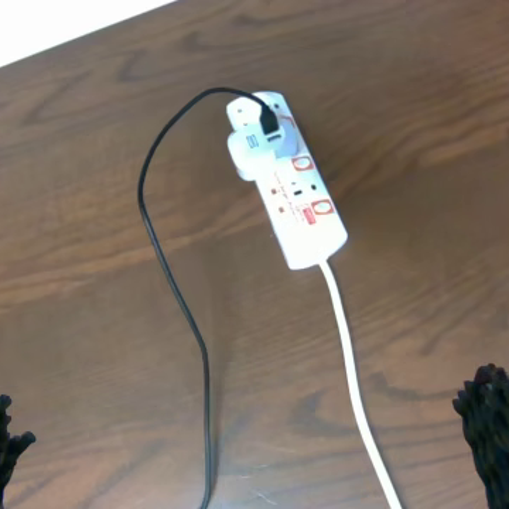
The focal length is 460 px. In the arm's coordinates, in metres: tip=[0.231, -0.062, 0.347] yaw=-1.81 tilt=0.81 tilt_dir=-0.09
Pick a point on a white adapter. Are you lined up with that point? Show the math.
White adapter: pixel (273, 160)
Spot straight below the gripper: (281, 430)
Error right in the picture ≈ 0.005 m
Error up in the picture ≈ 0.255 m
Picture right, in the arm's axes = (cos(yaw), sin(yaw)) = (cos(-1.81), sin(-1.81)) = (-0.237, -0.972)
Picture up, in the arm's axes = (-sin(yaw), cos(yaw)) = (0.972, -0.237)
Move = error right × picture right + error up × picture up = 0.005 × (-0.237, -0.972) + 0.255 × (0.972, -0.237) = (0.247, -0.065) m
Target = tip + move = (0.231, -0.062) + (0.247, -0.065) = (0.478, -0.127) m
Length of the move = √(0.247² + (-0.065)²) = 0.255 m
Lined up (within 0.02 m)? 0.255 ≥ 0.02, so no
